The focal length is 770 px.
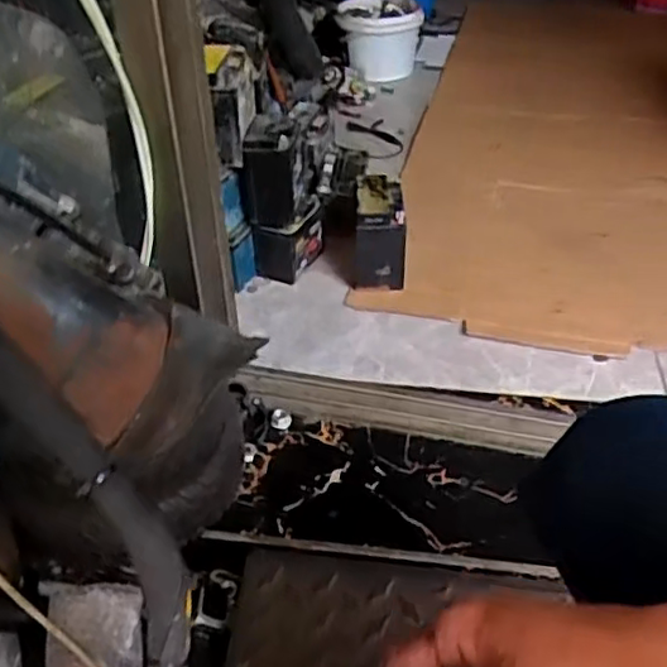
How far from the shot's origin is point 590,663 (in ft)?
1.06

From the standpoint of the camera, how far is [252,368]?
104.0 cm

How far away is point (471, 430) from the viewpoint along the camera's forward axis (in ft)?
3.12

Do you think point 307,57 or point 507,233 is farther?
point 307,57

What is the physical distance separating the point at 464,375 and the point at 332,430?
19.8cm

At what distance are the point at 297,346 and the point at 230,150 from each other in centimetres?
28.8

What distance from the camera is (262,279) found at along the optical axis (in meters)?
1.21

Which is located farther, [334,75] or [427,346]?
[334,75]

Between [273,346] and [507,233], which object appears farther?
[507,233]

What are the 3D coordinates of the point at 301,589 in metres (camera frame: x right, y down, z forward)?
(-0.033, 0.262, 0.783)

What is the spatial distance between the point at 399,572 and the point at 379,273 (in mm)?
502

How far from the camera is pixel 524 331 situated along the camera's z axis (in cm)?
111.8

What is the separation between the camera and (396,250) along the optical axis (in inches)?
45.63

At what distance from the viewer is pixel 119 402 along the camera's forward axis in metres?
0.41

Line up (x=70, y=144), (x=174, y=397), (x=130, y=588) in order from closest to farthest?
(x=174, y=397)
(x=130, y=588)
(x=70, y=144)

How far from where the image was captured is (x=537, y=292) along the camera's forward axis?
1.15 meters

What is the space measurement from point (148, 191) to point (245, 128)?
11.58 inches

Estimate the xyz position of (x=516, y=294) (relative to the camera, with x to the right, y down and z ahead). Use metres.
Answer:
(0.271, -0.057, 1.149)

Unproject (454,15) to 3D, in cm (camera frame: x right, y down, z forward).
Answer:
(35.0, -92.1, 225.9)

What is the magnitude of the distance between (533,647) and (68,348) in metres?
0.26

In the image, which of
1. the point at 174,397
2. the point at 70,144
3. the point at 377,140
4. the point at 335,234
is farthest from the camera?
the point at 377,140

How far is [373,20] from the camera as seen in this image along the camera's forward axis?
6.076 feet

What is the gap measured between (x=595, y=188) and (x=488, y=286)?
0.40 metres
